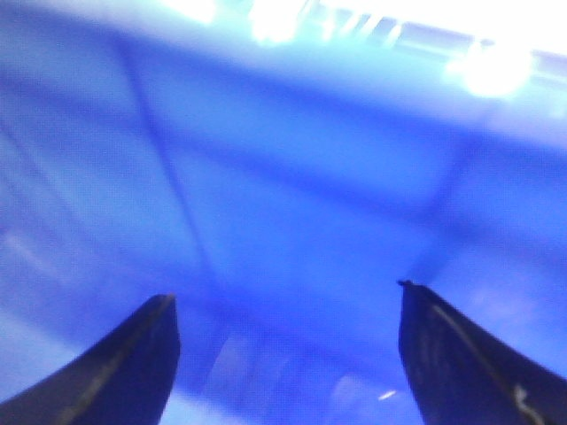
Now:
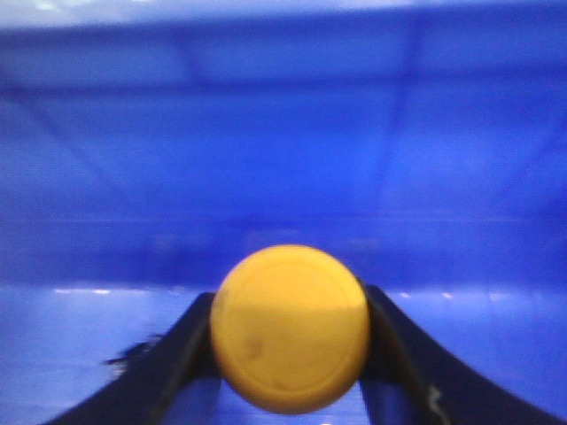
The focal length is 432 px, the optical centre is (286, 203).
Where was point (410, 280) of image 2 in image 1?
out of view
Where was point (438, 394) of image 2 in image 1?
on the gripper
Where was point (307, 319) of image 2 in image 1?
out of view
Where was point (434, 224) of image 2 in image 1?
out of view
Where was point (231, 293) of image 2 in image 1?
moved
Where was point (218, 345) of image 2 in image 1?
moved
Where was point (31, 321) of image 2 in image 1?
hidden
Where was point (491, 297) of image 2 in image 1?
out of view
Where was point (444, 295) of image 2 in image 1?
out of view
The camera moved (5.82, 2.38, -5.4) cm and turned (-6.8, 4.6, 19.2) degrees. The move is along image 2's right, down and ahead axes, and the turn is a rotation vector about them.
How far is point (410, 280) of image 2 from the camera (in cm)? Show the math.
In image 1: out of view, so can't triangulate
Estimated depth ≈ 24.1 cm
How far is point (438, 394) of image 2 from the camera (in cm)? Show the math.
In image 1: it moves with the camera, so can't triangulate
Estimated depth ≈ 6.8 cm
